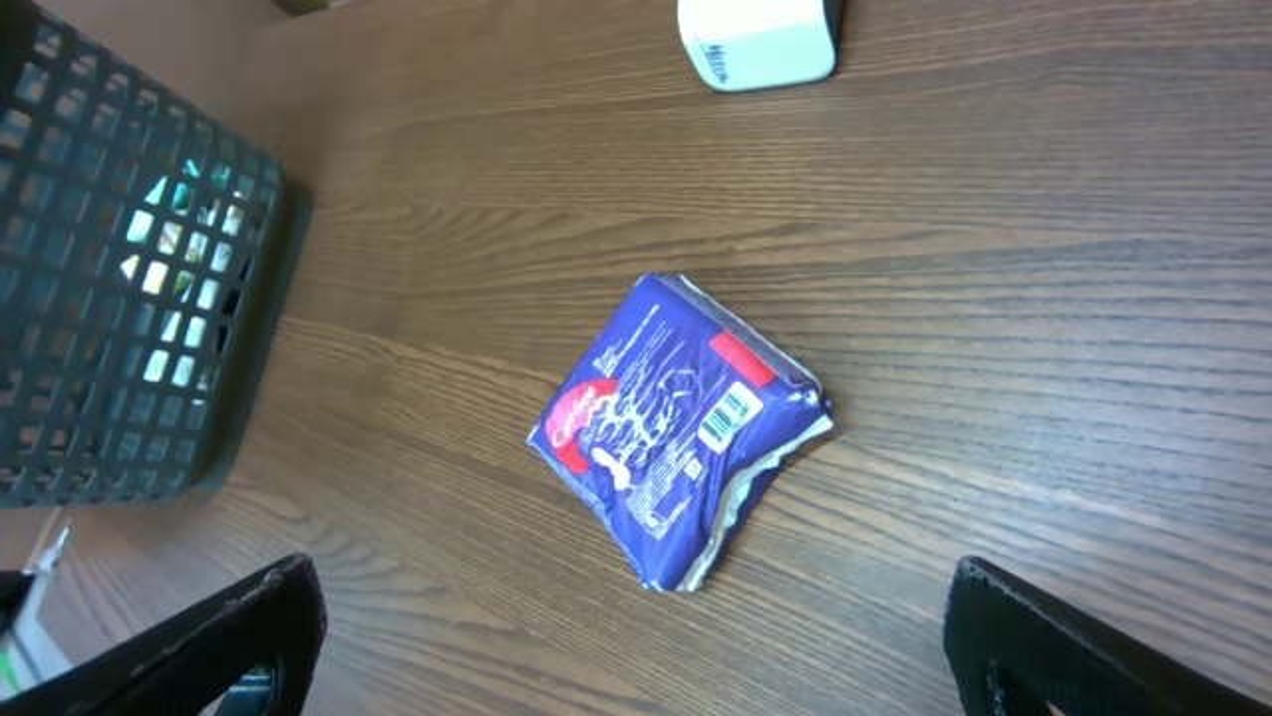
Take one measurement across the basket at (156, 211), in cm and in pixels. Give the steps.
True size ≈ 35.9 cm
Edge pixels: (154, 82), (154, 498)
Apparent size = 498 − 82 = 416 px
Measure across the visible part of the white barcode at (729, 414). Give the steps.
True size ≈ 3.4 cm
Edge pixels: (704, 442), (751, 391)
Apparent size = √((751 − 704)² + (442 − 391)²) = 69 px
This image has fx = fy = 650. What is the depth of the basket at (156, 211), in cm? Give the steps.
Depth = focal length × true size / apparent size = 650 × 35.9 / 416 = 56.1 cm
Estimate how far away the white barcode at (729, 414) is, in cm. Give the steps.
Depth = focal length × true size / apparent size = 650 × 3.4 / 69 = 32.0 cm
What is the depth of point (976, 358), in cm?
31.5
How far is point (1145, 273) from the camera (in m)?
0.29
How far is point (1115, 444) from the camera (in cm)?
27.8
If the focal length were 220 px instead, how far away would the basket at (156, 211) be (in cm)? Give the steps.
Depth = focal length × true size / apparent size = 220 × 35.9 / 416 = 19.0 cm
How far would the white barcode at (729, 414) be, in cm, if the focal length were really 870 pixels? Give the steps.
Depth = focal length × true size / apparent size = 870 × 3.4 / 69 = 42.9 cm
